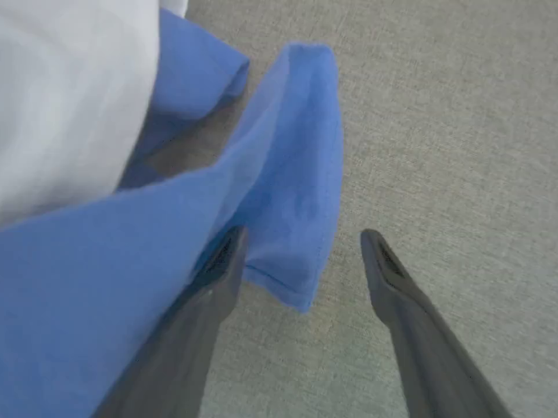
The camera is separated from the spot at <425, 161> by 121 mm.
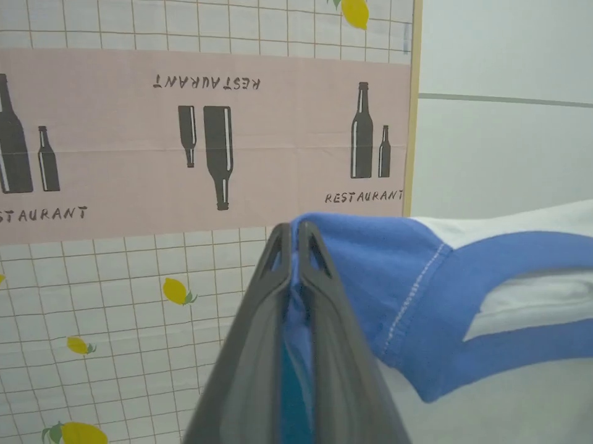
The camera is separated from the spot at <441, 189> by 895 mm.
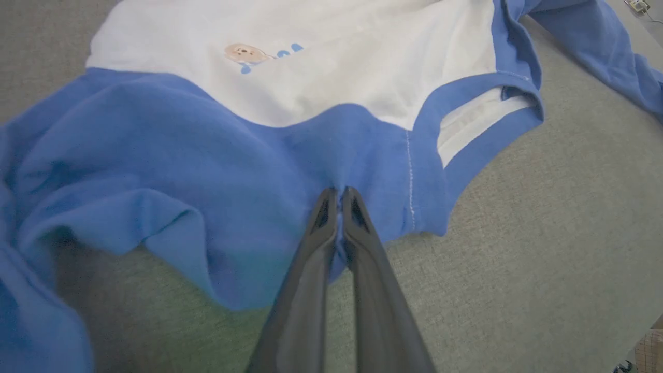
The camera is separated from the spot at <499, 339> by 133 mm.
